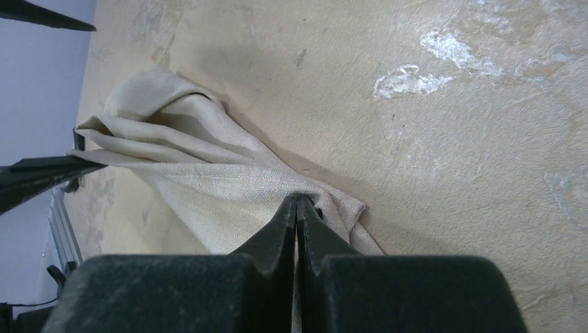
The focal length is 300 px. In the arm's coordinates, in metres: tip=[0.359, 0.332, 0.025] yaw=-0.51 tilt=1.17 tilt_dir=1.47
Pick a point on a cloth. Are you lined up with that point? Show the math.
Cloth: at (164, 131)
Where the gripper would land, going straight down: (313, 202)
Offset right in the image ≈ -0.101 m
Offset up in the image ≈ 0.048 m
Image right, in the arm's axes = (cos(yaw), sin(yaw)) = (cos(-0.51), sin(-0.51)) = (0.873, -0.488)
Image up, in the arm's axes = (-sin(yaw), cos(yaw)) = (0.488, 0.873)
Move = offset right × image right + offset up × image up = -0.101 × (0.873, -0.488) + 0.048 × (0.488, 0.873) = (-0.065, 0.091) m
Target = tip + move = (0.359, 0.332) + (-0.065, 0.091) = (0.294, 0.423) m
Distance to move = √((-0.065)² + 0.091²) = 0.112 m
Lined up (within 0.02 m)? 0.112 ≥ 0.02, so no
